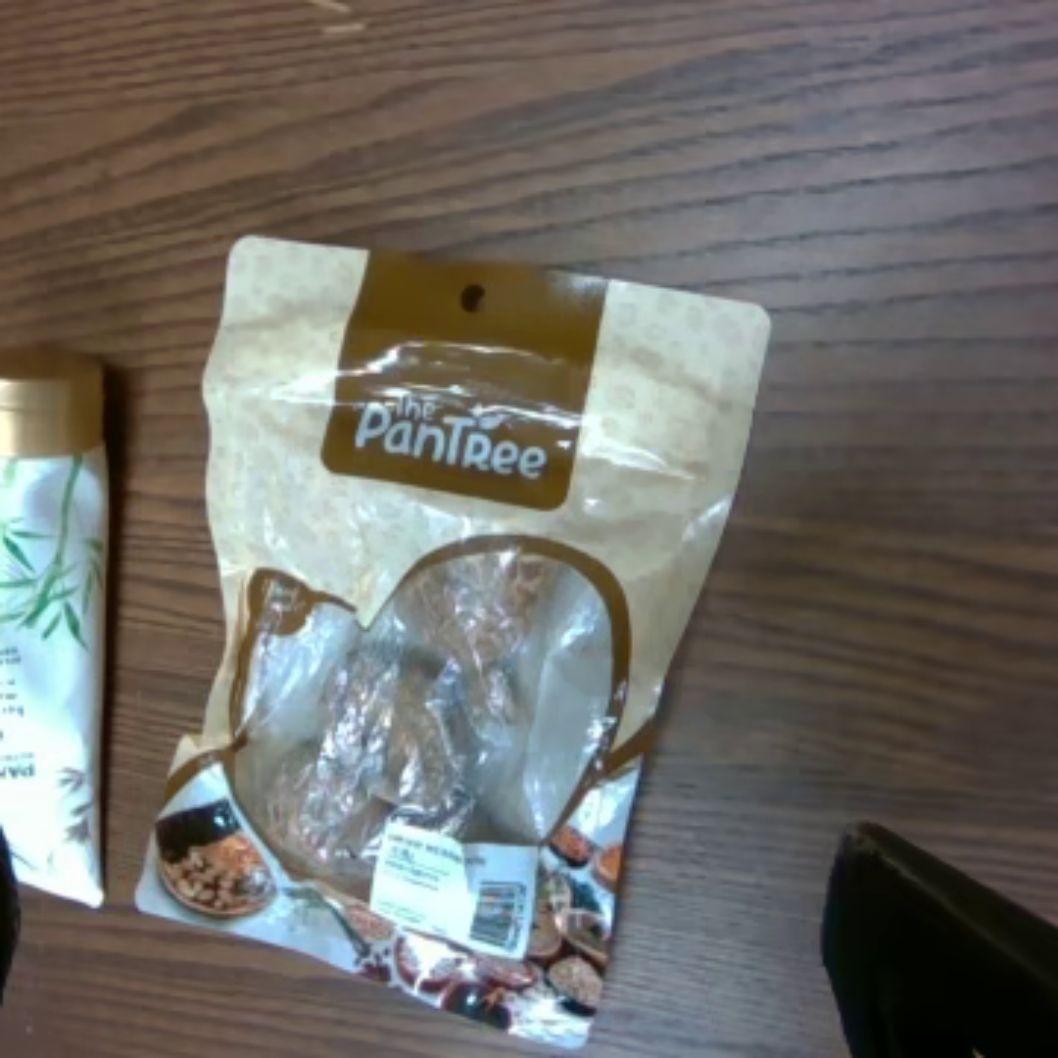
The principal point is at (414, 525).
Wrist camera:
**Question:** Give the 3D coordinates of the small white label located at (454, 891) relative to the camera origin, in inches, with the axis convention x right, y down, z forward.
**Answer:** (0.5, 4.3, 11.2)

**Question:** Could you estimate the x, y, z coordinates of the brown PanTree pouch relative to the camera? I'd like them in inches, and the axes are x right, y down, z forward.
**Answer:** (0.7, -1.2, 10.4)

